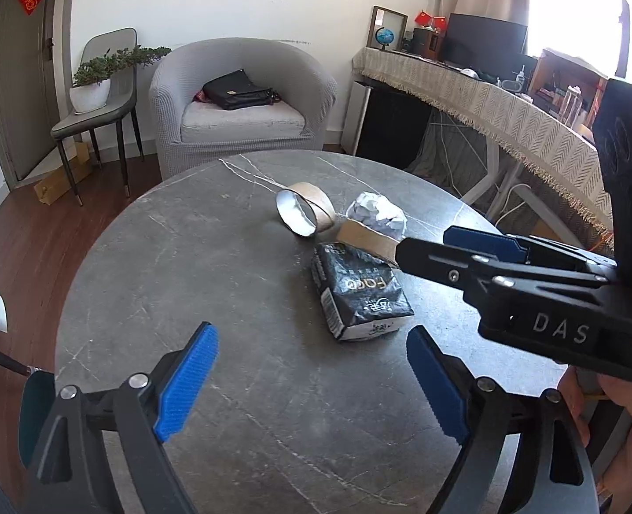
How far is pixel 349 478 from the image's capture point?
11.1cm

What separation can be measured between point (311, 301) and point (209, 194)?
0.164 meters

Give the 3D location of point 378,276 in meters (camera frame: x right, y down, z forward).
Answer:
(0.045, 0.014, 0.192)

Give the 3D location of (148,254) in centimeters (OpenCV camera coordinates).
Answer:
(-14.2, -0.1, 19.7)

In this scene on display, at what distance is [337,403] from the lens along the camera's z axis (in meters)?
0.144

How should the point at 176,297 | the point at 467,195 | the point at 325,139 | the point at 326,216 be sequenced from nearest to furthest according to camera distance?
the point at 176,297 → the point at 326,216 → the point at 467,195 → the point at 325,139

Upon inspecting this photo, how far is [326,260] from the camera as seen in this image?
19.2 cm

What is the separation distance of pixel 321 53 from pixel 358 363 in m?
1.647

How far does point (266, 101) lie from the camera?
1.024 m

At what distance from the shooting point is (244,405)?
0.134m

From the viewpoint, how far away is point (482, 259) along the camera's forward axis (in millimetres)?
96

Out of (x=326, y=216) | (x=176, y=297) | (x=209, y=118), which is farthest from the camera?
(x=209, y=118)

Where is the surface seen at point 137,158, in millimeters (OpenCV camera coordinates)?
(-1080, -592, 1297)

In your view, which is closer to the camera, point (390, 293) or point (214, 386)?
point (214, 386)

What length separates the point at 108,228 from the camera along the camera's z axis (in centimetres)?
20.9

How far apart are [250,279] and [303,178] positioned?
0.163m

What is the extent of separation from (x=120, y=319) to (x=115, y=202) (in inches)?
47.87

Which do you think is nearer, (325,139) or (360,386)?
(360,386)

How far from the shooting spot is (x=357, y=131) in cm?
143.4

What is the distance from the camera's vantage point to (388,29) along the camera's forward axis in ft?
3.676

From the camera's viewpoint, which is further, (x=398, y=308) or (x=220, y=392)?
(x=398, y=308)

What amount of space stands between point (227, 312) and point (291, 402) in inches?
2.93

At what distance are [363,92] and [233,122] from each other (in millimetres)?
823
